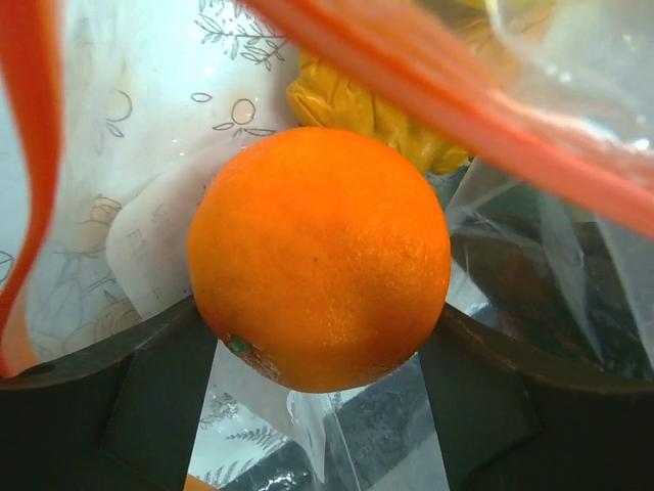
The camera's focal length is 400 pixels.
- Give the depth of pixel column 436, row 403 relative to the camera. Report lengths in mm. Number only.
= 120
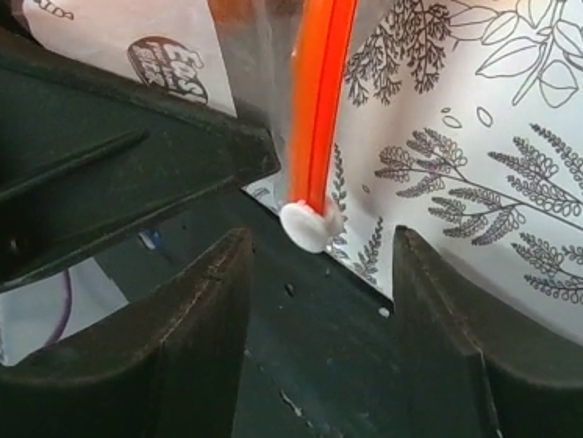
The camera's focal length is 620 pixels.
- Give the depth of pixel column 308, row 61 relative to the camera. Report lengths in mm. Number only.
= 122
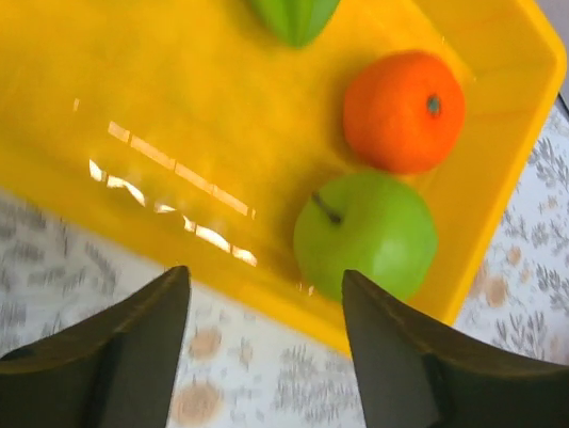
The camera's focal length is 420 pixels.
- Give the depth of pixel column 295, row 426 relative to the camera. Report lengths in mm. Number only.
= 286
